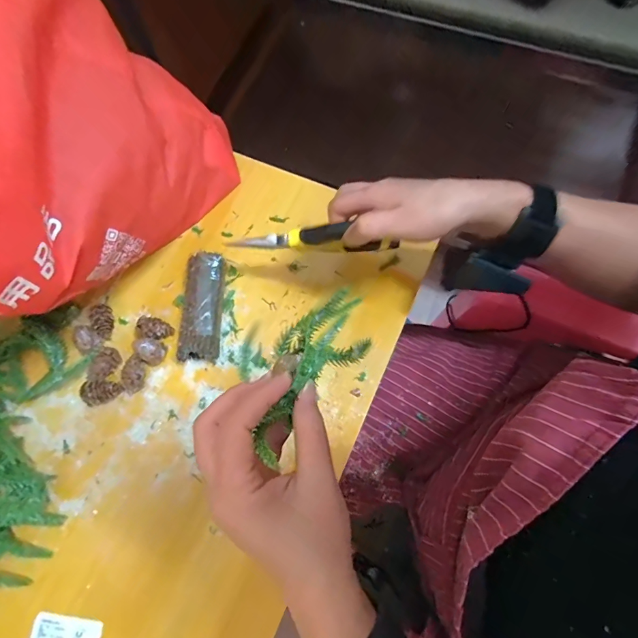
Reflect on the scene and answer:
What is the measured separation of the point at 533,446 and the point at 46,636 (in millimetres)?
414

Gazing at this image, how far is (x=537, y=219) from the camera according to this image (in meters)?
0.299

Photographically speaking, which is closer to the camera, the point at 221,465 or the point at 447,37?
the point at 221,465

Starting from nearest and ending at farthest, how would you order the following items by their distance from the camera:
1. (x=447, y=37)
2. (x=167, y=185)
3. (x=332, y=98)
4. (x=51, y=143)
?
1. (x=51, y=143)
2. (x=167, y=185)
3. (x=447, y=37)
4. (x=332, y=98)

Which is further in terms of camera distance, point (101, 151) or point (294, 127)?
point (294, 127)

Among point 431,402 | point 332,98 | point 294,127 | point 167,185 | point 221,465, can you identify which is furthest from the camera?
point 294,127

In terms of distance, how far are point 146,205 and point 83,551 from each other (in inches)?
12.36

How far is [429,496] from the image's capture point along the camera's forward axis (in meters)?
0.399

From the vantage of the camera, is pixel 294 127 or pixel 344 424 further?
pixel 294 127

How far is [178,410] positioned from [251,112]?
55.1 centimetres

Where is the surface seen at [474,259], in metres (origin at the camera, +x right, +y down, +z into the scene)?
(0.129, -0.049, 0.326)

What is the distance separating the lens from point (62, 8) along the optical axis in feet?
1.037

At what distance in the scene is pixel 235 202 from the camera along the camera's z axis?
44.9cm

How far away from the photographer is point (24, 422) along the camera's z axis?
1.250 feet

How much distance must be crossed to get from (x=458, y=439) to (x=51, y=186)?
41.9 cm

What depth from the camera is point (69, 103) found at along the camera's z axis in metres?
0.307

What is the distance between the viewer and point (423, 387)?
0.424 meters

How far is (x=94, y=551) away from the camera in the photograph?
347 millimetres

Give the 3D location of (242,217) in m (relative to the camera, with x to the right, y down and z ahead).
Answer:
(-0.086, -0.114, 0.445)

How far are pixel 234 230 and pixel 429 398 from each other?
0.281 m

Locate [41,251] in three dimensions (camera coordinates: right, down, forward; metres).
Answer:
(-0.188, -0.046, 0.267)

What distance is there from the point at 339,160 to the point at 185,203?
16.17 inches

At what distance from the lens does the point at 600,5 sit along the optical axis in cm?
45.4
